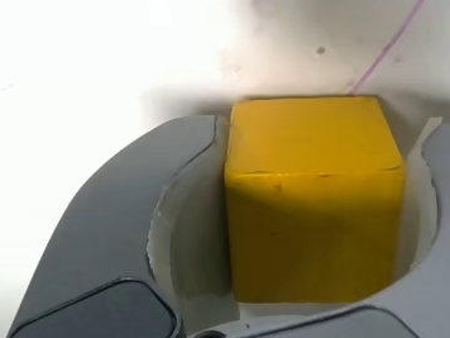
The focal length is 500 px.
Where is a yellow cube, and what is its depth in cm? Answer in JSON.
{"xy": [314, 200], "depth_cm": 10.6}
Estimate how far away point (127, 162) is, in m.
0.103
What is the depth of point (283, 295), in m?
0.119
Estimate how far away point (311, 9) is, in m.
0.135
